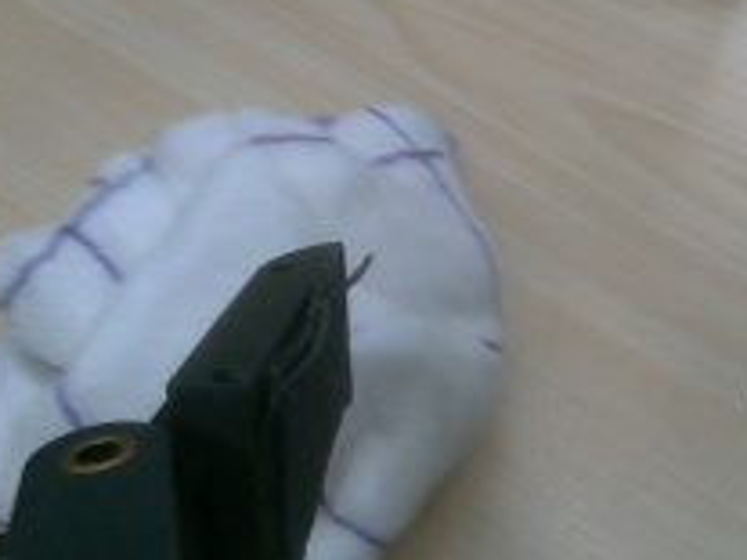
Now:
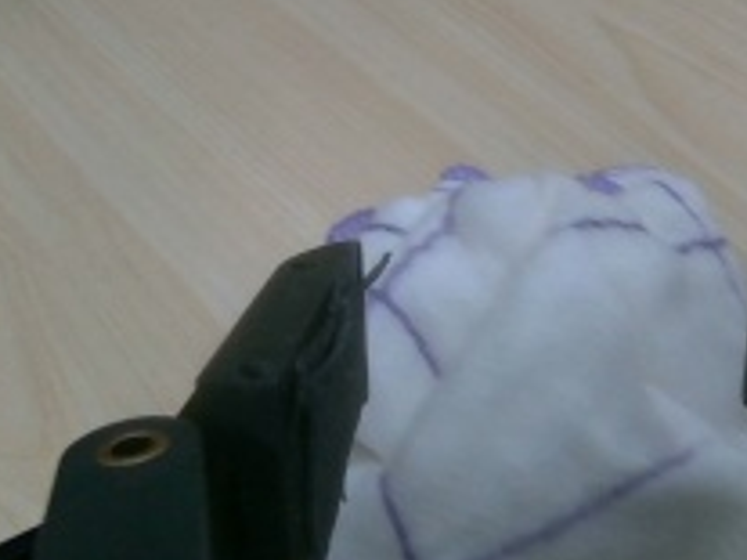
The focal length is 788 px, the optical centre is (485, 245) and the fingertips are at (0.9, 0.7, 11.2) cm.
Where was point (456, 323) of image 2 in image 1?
[141, 242]
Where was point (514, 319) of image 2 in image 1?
[185, 227]
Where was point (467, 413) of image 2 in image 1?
[139, 314]
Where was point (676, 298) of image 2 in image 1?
[366, 199]
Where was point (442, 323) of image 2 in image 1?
[128, 244]
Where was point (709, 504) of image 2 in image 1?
[387, 367]
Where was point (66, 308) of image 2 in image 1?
out of view
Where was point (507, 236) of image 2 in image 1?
[188, 161]
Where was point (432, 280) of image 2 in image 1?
[125, 211]
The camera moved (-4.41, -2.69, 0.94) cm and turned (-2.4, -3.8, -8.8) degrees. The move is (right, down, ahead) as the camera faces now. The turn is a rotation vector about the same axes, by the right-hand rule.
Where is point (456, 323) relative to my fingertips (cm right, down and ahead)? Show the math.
In image 1: (141, 242)
Lens distortion: small
With the camera's turn undone = (141, 242) rotated by (2.4, 3.8, 8.8) degrees = (207, 162)
Disparity in x = 207 - 456 = -249 px
Pixels from centre = 207 - 485 = -278 px
Depth = (focal length * move right - pixels from centre * move ahead) / disparity = (788 * (-4.41) - (-278) * 0.94) / (-249) = (-3475.08 - (-261.32)) / (-249) = -3213.76 / (-249) = 12.9 cm
Right of the camera = (x - centre x) * depth / focal length = (456 - 485) * 12.9 / 788 = -0.5 cm
Down from the camera = (y - centre y) * depth / focal length = (323 - 245) * 12.9 / 788 = 1.3 cm
From the fingertips = (right, down, depth) - fingertips = (-0.5, 1.3, 12.9) - (0.9, 0.7, 11.2) = (-1.4, 0.6, 1.7) cm
Between the fingers? maybe
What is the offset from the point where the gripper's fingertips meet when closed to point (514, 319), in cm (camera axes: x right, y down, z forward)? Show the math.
In image 1: (185, 227)
Lens distortion: small
With the camera's turn undone = (185, 227) rotated by (2.4, 3.8, 8.8) degrees = (251, 154)
Disparity in x = 251 - 514 = -263 px
Pixels from centre = 251 - 485 = -234 px
Depth = (focal length * move right - pixels from centre * move ahead) / disparity = (788 * (-4.41) - (-234) * 0.94) / (-263) = (-3475.08 - (-219.96)) / (-263) = -3255.12 / (-263) = 12.4 cm
Right of the camera = (x - centre x) * depth / focal length = (514 - 485) * 12.4 / 788 = 0.5 cm
Down from the camera = (y - centre y) * depth / focal length = (319 - 245) * 12.4 / 788 = 1.2 cm
From the fingertips = (right, down, depth) - fingertips = (0.5, 1.2, 12.4) - (0.9, 0.7, 11.2) = (-0.4, 0.5, 1.2) cm
Between the fingers? maybe
